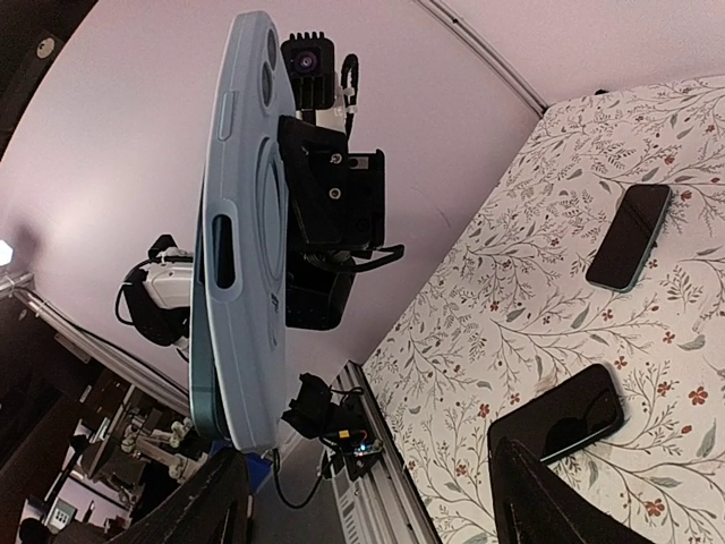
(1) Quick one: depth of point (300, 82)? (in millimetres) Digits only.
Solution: 227
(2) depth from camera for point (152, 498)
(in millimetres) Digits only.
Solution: 2711
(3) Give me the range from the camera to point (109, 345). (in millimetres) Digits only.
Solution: 703
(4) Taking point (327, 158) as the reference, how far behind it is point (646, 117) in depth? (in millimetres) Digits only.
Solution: 230
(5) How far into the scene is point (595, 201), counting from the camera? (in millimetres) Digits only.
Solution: 462
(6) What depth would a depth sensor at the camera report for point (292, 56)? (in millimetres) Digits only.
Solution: 221
